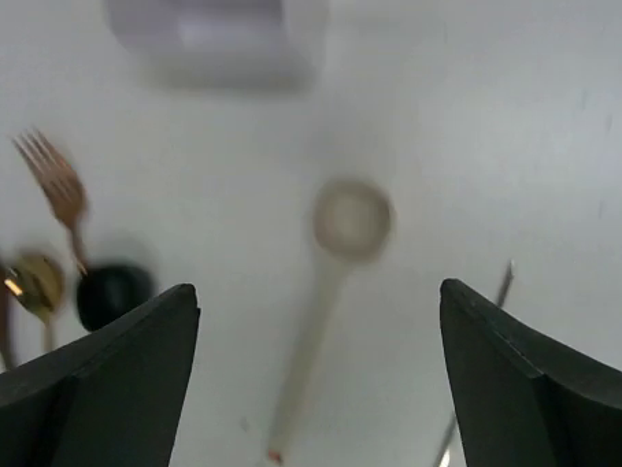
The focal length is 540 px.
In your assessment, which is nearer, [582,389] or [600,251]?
[582,389]

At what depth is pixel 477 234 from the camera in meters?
0.299

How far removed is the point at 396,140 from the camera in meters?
0.308

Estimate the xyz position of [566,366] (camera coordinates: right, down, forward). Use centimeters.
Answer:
(4.0, 2.1, 8.4)

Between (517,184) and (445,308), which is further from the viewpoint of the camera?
(517,184)

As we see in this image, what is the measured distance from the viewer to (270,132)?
0.326 metres

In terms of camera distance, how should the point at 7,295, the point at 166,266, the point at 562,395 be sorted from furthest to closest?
1. the point at 7,295
2. the point at 166,266
3. the point at 562,395

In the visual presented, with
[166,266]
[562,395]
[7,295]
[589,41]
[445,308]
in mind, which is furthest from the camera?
[7,295]

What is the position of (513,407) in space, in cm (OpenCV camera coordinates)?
(3.3, 2.8, 8.6)

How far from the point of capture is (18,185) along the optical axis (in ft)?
1.211

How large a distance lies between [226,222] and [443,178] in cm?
13.2

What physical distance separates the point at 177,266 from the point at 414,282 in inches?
5.77

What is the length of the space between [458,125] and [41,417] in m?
0.270

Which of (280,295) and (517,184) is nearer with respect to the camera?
(517,184)

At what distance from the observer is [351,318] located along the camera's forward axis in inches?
12.49

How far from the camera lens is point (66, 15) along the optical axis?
0.357 metres

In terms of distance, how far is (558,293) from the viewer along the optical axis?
29.0 centimetres

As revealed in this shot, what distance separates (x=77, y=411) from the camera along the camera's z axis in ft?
0.271

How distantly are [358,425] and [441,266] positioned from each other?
0.346 ft

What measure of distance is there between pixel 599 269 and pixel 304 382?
17.8 centimetres

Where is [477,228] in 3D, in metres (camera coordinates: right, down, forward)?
(0.093, -0.003, 0.299)

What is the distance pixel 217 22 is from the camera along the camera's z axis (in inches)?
12.76

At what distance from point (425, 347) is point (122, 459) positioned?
23.2 cm
